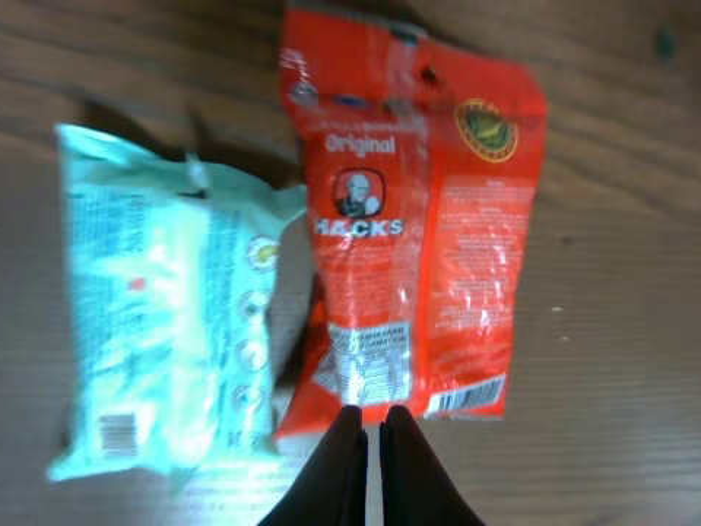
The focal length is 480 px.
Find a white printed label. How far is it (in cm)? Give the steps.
Location: (362, 371)
Endpoints: (318, 365), (409, 362)
Apparent size = √((409 - 318)² + (365 - 362)²) = 91 px
Real size ≈ 3.5 cm
Depth = focal length · real size / apparent size = 480 · 3.5 / 91 = 18.5 cm
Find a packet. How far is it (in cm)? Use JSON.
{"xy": [418, 114], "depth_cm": 17.0}
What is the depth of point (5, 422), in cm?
18.0
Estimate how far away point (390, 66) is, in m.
0.167
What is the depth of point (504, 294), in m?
0.196
